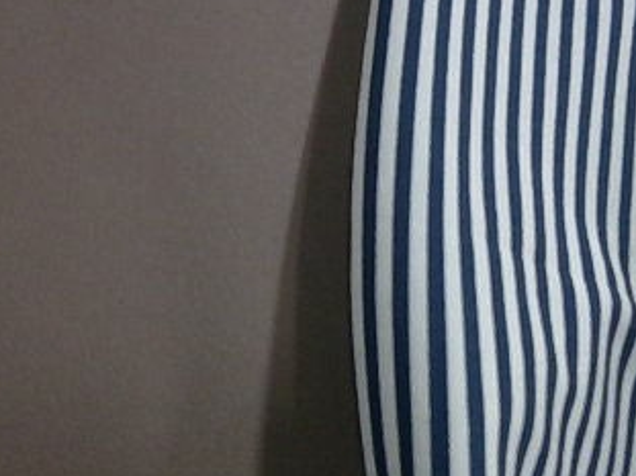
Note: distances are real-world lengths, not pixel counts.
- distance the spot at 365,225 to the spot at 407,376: 3.1 cm
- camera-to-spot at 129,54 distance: 20.1 cm
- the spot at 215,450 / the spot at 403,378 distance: 4.8 cm
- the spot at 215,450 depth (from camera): 19.1 cm
